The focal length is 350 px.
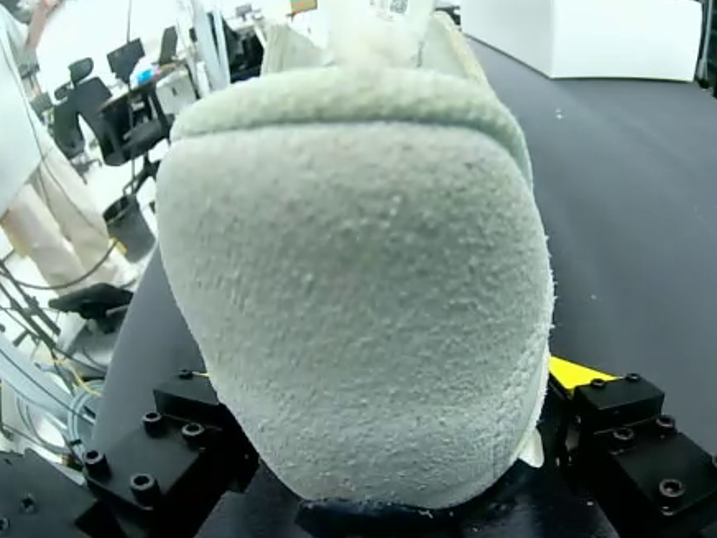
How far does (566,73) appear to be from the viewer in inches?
12.63

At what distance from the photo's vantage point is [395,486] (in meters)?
0.058

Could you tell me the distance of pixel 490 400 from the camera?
5.4cm

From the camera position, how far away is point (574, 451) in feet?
0.217

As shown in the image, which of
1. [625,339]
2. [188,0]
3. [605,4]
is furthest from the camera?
[188,0]

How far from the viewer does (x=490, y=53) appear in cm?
43.8

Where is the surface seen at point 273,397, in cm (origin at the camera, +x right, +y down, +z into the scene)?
(-1.5, 2.3, 5.7)

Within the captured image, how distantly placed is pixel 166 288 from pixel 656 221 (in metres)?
0.306

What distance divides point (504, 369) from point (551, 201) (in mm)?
166

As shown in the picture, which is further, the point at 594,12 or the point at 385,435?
the point at 594,12

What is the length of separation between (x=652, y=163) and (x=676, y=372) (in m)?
0.181

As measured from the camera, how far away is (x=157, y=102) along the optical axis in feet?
4.944

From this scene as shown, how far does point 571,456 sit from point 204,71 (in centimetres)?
238.5

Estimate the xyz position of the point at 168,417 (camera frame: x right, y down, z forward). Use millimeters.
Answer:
(-50, 38, 74)

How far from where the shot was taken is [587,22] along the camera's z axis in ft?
0.874

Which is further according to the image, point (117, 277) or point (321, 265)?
point (117, 277)

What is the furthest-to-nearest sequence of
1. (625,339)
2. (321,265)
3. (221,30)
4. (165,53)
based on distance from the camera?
(221,30), (165,53), (625,339), (321,265)

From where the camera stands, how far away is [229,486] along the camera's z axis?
0.073 m

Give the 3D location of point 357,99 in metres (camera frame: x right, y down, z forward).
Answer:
(-0.001, -0.022, 0.042)

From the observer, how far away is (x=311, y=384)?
2.13 inches

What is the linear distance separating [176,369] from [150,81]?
182.3 centimetres

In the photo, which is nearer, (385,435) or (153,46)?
(385,435)

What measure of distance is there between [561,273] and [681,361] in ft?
0.243
